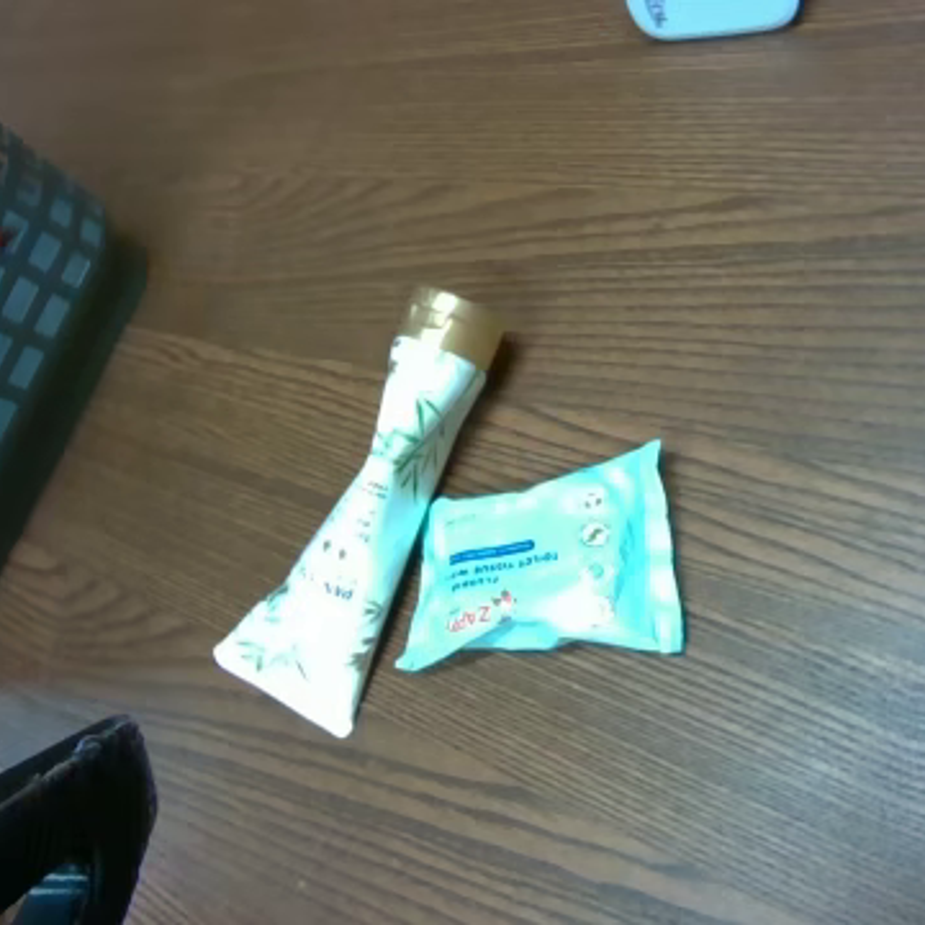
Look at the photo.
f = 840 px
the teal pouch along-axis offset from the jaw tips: 22.0 centimeters
